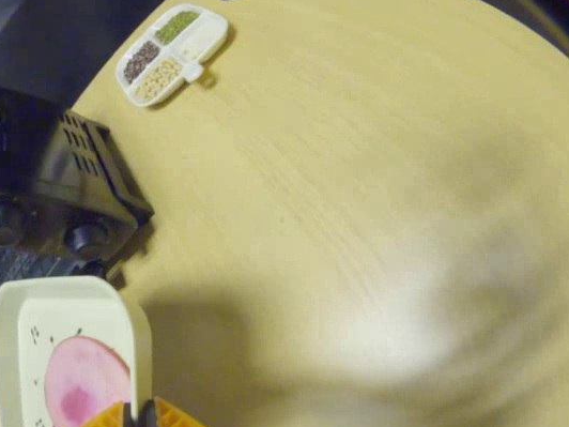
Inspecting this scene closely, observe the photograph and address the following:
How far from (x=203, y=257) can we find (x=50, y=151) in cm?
17.1

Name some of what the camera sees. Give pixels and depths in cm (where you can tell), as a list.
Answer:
- oven [13, 219]: 17.3 cm
- tabletop [387, 231]: 20.8 cm
- white dish [46, 316]

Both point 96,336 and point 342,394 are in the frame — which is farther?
point 342,394

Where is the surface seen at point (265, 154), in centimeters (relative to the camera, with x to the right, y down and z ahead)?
(-1.2, -5.1, 26.6)

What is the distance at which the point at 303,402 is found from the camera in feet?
0.628

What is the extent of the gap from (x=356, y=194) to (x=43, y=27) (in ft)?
1.841

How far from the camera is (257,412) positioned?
20.1cm

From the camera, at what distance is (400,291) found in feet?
0.632

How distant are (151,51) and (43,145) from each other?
0.692 feet

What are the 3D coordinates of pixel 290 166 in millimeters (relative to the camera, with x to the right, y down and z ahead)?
(6, -39, 253)

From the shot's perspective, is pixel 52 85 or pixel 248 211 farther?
pixel 52 85

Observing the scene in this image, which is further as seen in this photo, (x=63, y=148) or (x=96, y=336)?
(x=63, y=148)

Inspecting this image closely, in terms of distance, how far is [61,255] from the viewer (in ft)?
0.774

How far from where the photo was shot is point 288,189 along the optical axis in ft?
0.813

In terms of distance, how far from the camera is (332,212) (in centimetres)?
22.8

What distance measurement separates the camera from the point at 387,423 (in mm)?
165

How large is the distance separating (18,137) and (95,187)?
88 mm

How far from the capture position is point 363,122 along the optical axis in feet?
0.772
